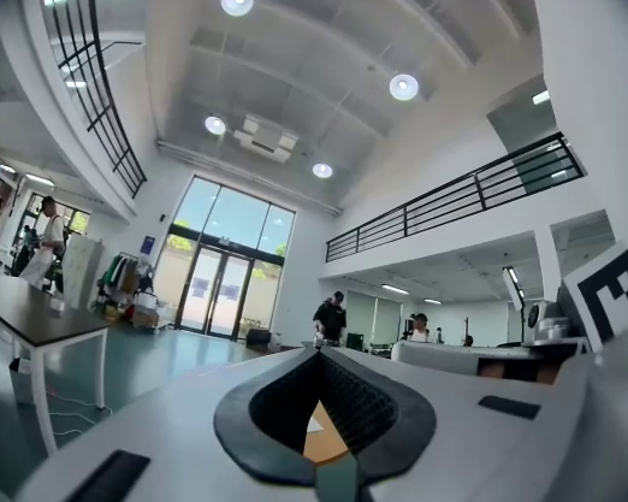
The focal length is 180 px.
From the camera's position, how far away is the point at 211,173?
4458mm

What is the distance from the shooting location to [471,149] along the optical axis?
7.134 feet

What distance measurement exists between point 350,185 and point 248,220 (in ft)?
10.200

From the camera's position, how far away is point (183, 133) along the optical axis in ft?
12.980

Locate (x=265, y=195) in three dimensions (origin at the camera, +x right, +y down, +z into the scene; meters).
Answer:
(-1.417, -1.622, 5.093)

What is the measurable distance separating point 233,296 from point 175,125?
4.879 metres

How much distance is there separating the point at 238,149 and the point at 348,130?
304.2 centimetres

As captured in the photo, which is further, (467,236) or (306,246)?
(306,246)

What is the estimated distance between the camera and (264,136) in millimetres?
3506

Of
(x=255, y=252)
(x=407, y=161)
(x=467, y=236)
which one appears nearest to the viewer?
(x=467, y=236)

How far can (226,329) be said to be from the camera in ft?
13.298

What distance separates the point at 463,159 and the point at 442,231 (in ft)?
4.422

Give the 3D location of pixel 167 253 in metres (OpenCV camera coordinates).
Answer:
(-3.563, 0.019, 3.729)

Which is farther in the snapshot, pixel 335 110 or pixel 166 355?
pixel 335 110

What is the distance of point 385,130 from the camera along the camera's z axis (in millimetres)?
3921

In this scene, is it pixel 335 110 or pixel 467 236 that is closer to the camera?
pixel 467 236

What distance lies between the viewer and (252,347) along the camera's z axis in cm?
385.0

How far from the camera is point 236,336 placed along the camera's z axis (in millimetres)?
4110

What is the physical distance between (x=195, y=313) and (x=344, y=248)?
13.649 ft

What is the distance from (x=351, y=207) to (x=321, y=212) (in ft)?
3.789

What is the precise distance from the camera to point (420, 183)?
304.1cm

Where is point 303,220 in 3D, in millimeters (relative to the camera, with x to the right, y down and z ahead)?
(-312, -916, 5459)

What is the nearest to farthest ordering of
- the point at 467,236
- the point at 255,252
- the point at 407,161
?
the point at 467,236 → the point at 407,161 → the point at 255,252
